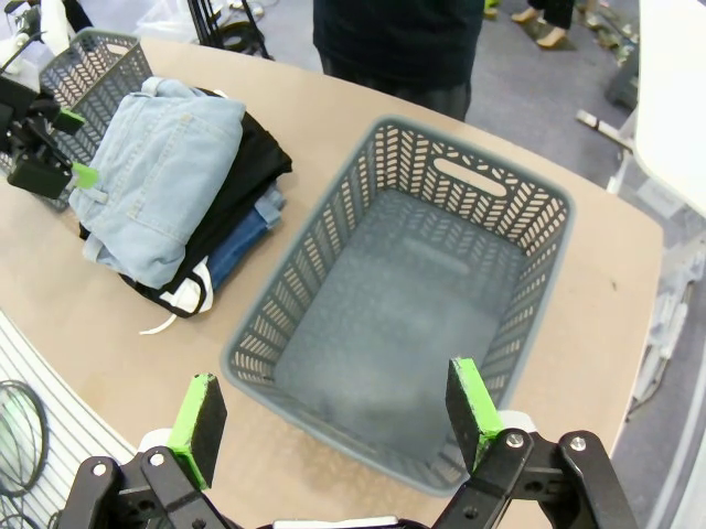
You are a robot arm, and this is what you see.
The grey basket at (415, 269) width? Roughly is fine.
22 cm.
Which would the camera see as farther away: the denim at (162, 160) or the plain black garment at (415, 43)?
The plain black garment.
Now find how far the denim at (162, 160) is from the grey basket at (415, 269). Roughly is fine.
31 cm.
